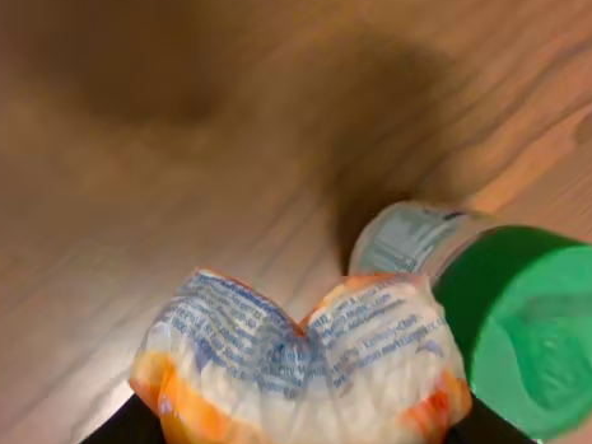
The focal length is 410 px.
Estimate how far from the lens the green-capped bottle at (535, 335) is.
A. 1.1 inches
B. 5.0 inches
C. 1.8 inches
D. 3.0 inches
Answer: B.
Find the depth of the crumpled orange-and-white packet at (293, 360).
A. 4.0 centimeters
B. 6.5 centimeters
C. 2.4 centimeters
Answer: B.
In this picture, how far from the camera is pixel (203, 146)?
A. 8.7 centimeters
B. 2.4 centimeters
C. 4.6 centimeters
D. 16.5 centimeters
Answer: D.
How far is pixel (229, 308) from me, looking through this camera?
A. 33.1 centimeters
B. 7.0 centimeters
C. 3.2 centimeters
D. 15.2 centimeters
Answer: B.
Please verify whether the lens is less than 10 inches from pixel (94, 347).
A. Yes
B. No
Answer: A.
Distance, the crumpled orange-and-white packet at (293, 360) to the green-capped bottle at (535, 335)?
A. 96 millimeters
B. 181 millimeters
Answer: A.
